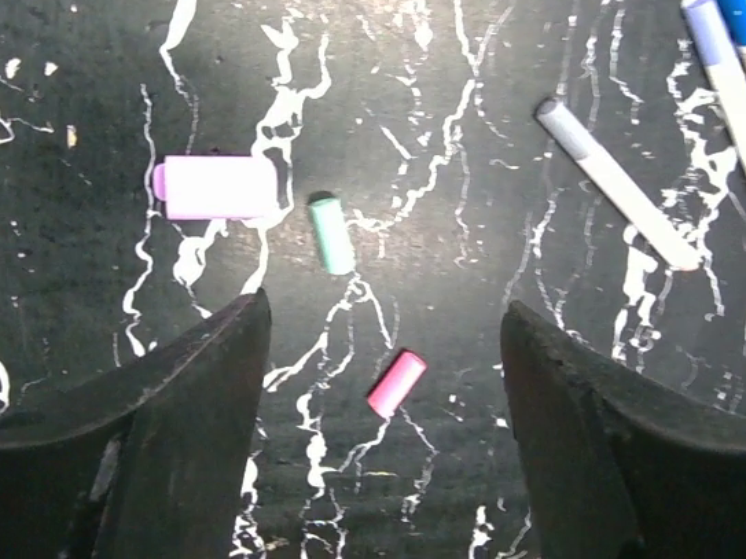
Query: Distance from the jaw tips to the slim white pen at x=596, y=164 along the approach axis? In inches, please. Answer in a sentence.
Result: The approach depth from the fingertips to the slim white pen at x=596, y=164 is about 5 in.
Query: How much space is there between your fingertips and the small pink cap at x=407, y=367? In inches, please. Answer in a sentence.
Result: The small pink cap at x=407, y=367 is located 5 in from the end effector's fingertips.
Query: Compute the lateral displacement of the slim white pen at x=596, y=164 from the center of the fingertips. In inches, please. Answer in a sentence.
Result: The lateral offset of the slim white pen at x=596, y=164 from the gripper fingertips is 4 in to the right.
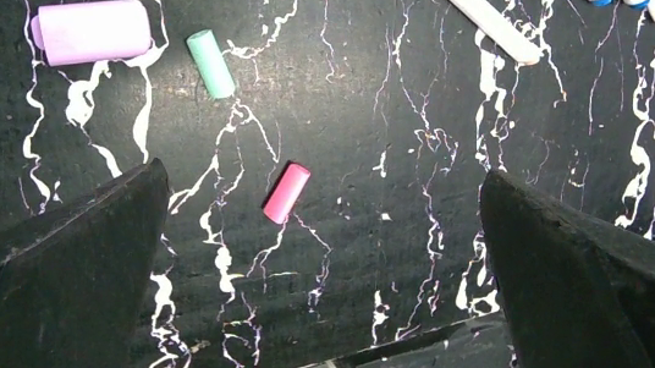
Query: Distance from the jaw tips to the small pink cap at x=292, y=182 along the approach axis? In inches, please. Answer in a sentence.
Result: The approach depth from the fingertips to the small pink cap at x=292, y=182 is about 3 in.
